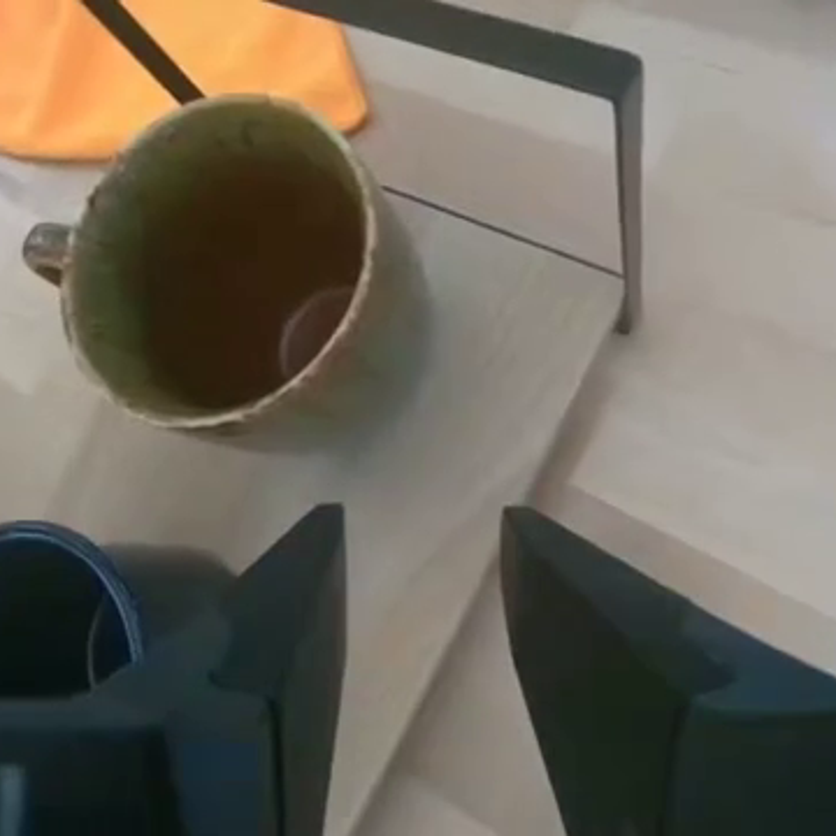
How far in the gripper's pointing direction does the handle at (47, 242) lie beyond the fingertips in cm? 16.2 centimeters
how much do we translate the arm in the plane at right angles to the fingers to target the brown mug
(Unit: cm) 6.1 centimeters left, 1.0 centimeters up
Give the two-axis move, ignoring depth, that centers the gripper on the handle at (47, 242). (Unit: cm) 11.8 centimeters left, 2.2 centimeters up
What's the approach-axis offset to the brown mug from the fingertips in cm? 18.5 centimeters
